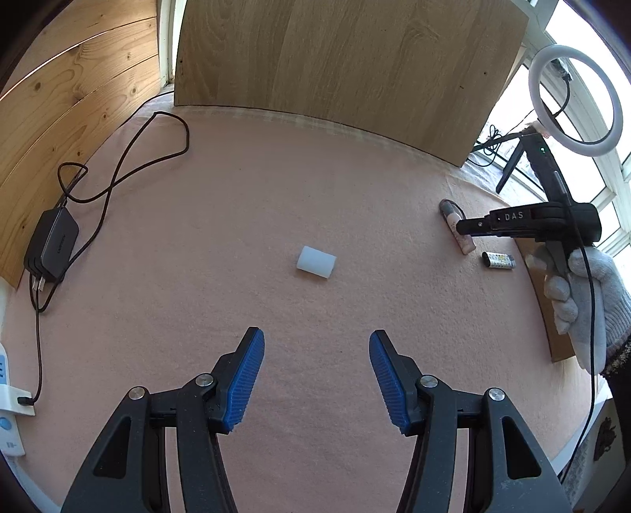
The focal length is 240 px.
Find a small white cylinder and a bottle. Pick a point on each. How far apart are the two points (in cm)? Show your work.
Small white cylinder: pixel (316, 263), depth: about 19.5 cm
Bottle: pixel (467, 245), depth: about 25.9 cm
Offset in the image plane: about 19.0 cm
Depth offset = 25.9 - 19.5 = 6.4 cm
Straight-line distance = sqrt(offset in the image plane^2 + depth offset^2) = sqrt(19.0^2 + 6.4^2) = 20.0 cm
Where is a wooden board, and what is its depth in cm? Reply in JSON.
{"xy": [335, 67], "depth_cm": 27.0}
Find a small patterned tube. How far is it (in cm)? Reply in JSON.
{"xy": [498, 259], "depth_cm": 26.8}
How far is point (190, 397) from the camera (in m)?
0.064
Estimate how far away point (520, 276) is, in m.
0.288
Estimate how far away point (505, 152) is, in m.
0.489
